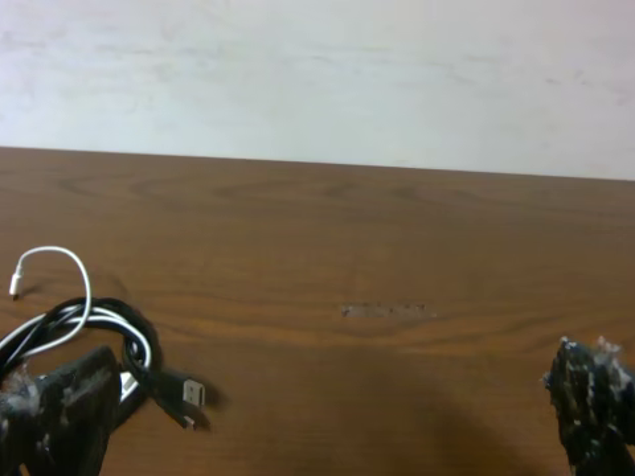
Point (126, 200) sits 19.6in from the camera.
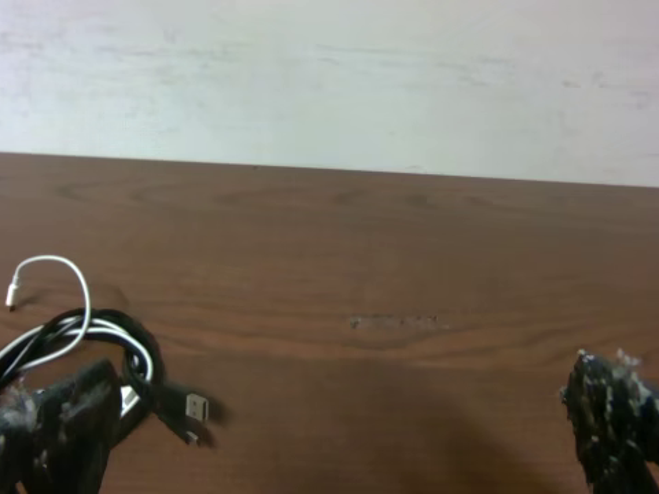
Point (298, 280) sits 15.6in from the camera.
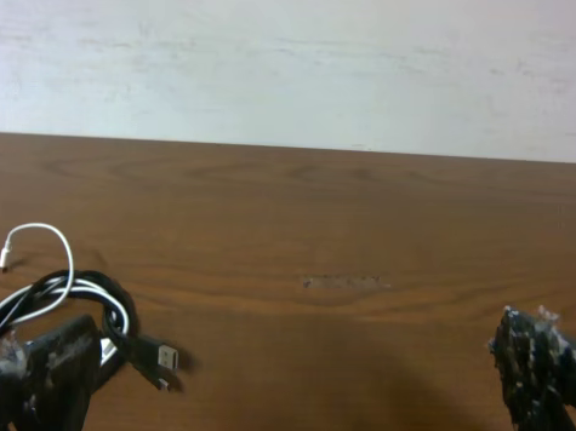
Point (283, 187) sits 19.7in from the camera.
